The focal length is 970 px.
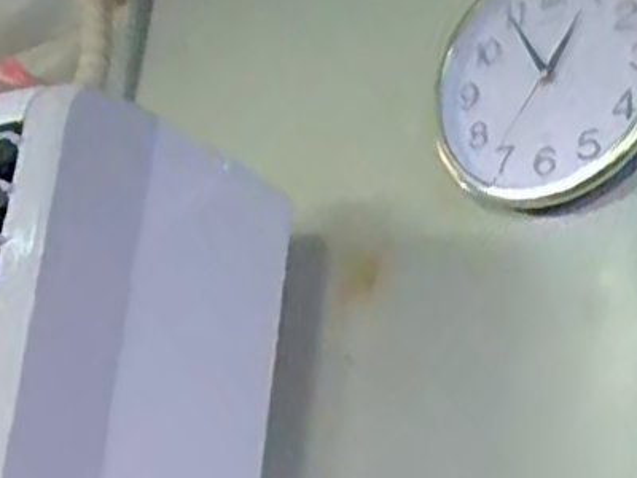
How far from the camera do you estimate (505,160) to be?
3.436 ft

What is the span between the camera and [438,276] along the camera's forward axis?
1223mm

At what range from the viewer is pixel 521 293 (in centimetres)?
112.2

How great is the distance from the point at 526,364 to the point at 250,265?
34.5cm

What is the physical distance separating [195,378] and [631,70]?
1.854 ft

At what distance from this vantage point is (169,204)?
1018 mm

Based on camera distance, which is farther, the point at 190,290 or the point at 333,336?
the point at 333,336

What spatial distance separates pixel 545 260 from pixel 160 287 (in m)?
0.428

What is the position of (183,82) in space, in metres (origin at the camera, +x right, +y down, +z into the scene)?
(-0.204, -0.237, 1.457)

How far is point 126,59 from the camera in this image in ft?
5.850

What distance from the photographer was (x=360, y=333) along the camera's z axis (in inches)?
50.07

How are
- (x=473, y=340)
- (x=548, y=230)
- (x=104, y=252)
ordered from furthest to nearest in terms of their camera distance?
(x=473, y=340) → (x=548, y=230) → (x=104, y=252)

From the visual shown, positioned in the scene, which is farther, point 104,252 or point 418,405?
point 418,405

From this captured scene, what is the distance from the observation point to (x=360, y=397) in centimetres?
126.0

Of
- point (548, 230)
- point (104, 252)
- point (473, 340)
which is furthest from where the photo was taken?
point (473, 340)

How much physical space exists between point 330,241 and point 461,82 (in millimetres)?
289

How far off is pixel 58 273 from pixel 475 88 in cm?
50.5

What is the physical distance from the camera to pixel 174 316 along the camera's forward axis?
1051 millimetres

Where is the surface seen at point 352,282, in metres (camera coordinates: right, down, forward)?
(0.045, 0.057, 1.269)

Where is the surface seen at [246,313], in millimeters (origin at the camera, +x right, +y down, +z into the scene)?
(-86, 88, 1145)

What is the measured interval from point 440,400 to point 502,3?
1.569 ft

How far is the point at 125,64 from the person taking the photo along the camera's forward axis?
175.9cm

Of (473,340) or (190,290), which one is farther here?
(473,340)
